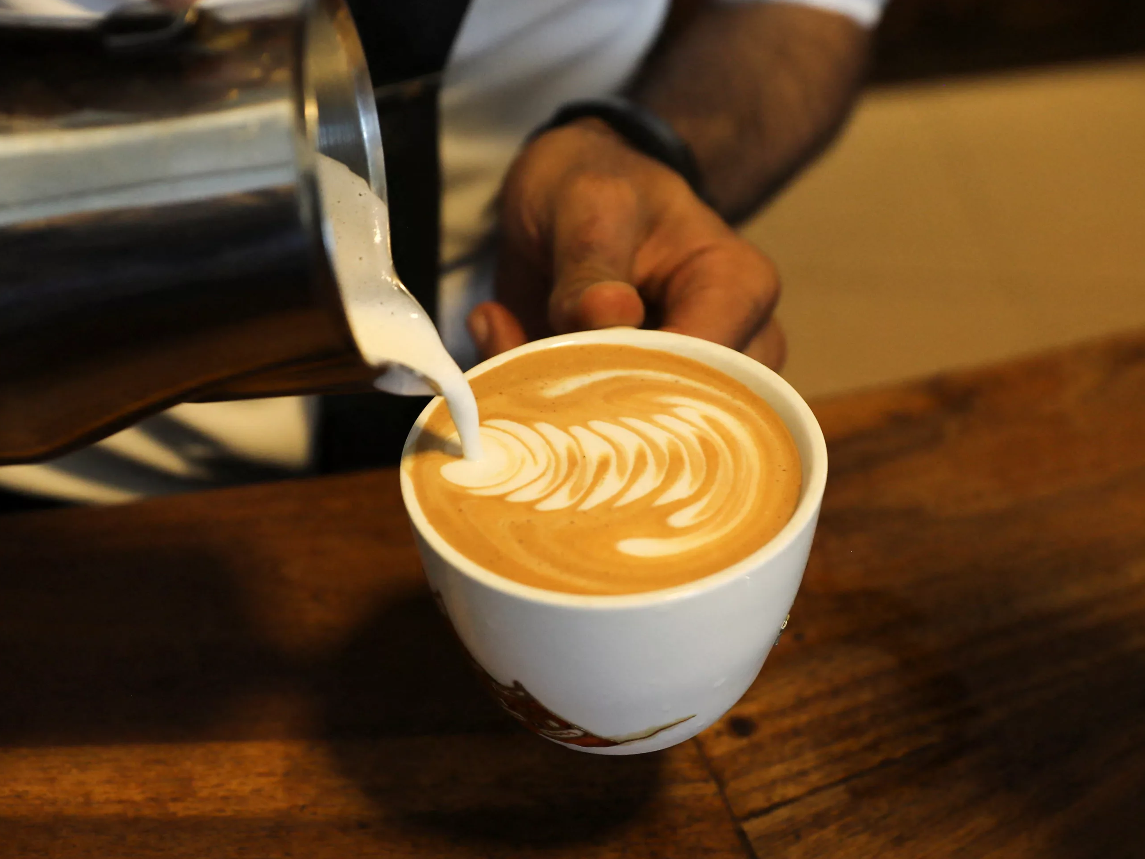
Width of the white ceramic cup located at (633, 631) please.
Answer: About 8.6 centimeters
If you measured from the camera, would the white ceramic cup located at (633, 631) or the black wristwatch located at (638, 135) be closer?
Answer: The white ceramic cup
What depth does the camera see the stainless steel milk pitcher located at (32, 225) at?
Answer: About 32.2 centimeters
